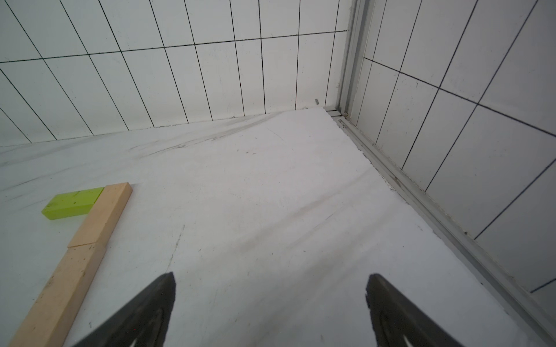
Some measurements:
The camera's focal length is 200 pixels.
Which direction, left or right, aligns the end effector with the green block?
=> left
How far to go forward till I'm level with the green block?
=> approximately 13.3 cm
